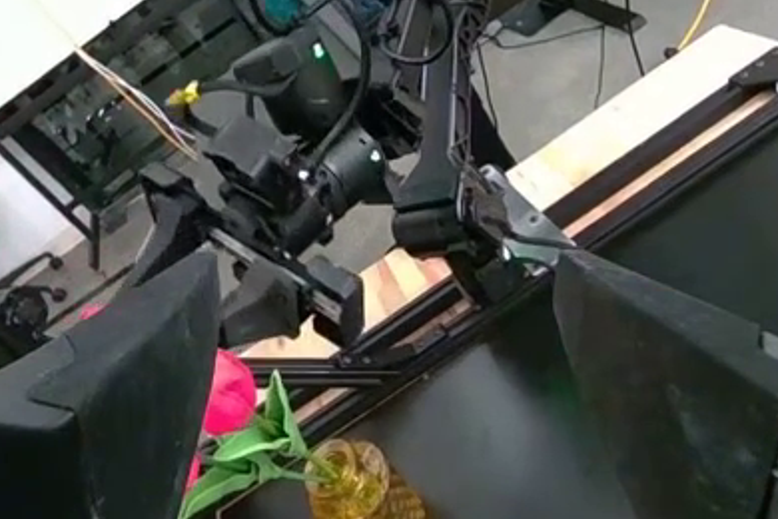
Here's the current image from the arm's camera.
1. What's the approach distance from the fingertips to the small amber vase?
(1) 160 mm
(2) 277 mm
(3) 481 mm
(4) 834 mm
2
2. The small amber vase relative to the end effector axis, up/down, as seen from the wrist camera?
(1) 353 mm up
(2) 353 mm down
2
